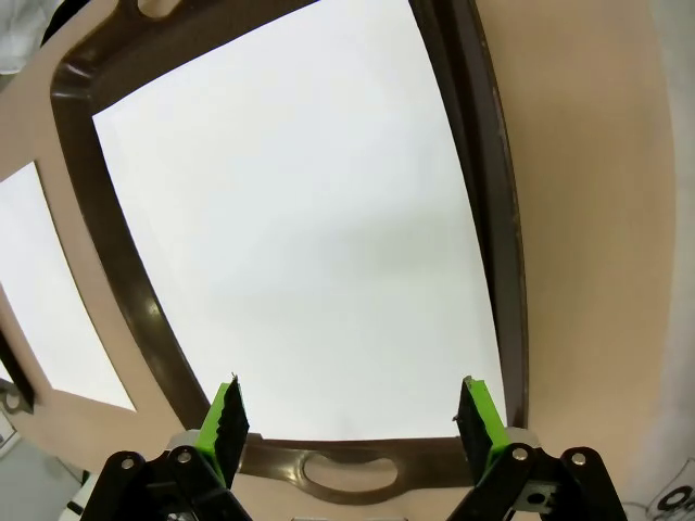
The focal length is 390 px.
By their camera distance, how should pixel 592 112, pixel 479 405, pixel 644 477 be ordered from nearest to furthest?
pixel 479 405, pixel 592 112, pixel 644 477

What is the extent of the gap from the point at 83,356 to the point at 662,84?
57.3 cm

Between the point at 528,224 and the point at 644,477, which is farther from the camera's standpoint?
the point at 644,477

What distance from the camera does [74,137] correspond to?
0.229 meters

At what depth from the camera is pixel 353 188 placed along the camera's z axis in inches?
8.31

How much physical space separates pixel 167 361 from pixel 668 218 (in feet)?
1.239

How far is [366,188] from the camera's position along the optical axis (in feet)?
0.686

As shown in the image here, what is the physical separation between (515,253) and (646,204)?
0.279 feet

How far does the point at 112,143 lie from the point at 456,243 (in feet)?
0.799

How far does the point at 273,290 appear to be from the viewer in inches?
10.01

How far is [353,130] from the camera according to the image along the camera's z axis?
19.8 centimetres

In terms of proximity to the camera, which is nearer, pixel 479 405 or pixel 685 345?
pixel 479 405

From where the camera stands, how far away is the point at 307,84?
193 mm

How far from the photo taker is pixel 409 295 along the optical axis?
23.0 cm

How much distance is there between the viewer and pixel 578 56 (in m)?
0.157

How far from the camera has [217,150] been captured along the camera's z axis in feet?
0.728

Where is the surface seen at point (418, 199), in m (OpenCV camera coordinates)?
(0.037, -0.038, 0.204)

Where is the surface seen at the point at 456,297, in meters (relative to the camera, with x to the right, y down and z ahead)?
(0.062, 0.016, 0.222)

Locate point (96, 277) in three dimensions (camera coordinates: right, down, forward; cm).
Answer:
(-23.5, 0.6, 31.1)

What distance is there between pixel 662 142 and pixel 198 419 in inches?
16.16

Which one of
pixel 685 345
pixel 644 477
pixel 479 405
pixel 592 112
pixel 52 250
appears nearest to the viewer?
pixel 479 405

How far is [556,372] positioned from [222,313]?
0.235 meters
